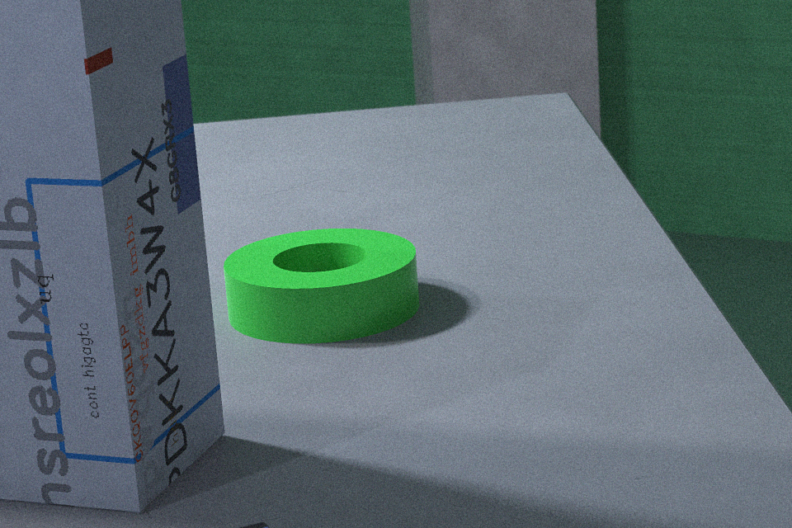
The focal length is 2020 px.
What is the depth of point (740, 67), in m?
3.172
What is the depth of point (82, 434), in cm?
53.9
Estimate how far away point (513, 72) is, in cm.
306.6
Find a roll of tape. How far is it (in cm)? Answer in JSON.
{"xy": [322, 299], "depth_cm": 65.4}
